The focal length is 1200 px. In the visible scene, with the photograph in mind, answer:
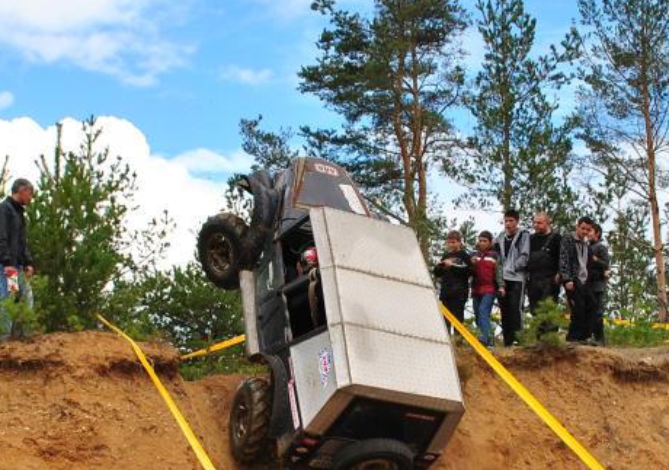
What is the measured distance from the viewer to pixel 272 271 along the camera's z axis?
40.5 feet

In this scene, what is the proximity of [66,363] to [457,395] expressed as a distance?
13.6 feet

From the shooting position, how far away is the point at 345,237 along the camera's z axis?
37.2ft

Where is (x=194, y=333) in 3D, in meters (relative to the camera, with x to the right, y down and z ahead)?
(-2.00, 1.42, 17.23)

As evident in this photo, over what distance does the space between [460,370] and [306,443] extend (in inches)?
148

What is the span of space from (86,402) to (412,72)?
14785 mm

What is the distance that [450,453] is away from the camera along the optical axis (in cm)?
1321

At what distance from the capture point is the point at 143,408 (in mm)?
12360

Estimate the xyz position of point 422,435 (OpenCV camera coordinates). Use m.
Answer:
(0.82, 1.86, 11.04)

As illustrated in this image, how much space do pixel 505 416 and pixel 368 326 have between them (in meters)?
3.93

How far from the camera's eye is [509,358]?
14680 millimetres

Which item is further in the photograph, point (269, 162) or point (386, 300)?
point (269, 162)

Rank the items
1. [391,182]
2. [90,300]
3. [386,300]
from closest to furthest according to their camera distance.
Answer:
[386,300] < [90,300] < [391,182]

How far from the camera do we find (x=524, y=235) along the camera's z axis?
611 inches

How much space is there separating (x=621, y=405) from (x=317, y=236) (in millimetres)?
5367

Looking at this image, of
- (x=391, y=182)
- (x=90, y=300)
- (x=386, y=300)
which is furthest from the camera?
(x=391, y=182)

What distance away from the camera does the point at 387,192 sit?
25.7m

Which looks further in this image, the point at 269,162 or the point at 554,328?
the point at 269,162

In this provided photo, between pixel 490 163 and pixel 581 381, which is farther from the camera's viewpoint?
pixel 490 163

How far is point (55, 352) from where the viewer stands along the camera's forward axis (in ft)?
40.5

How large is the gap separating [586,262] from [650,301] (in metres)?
12.8

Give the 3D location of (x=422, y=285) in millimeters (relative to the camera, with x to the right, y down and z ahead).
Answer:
(840, 486, 11401)

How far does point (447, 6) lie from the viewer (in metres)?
25.3
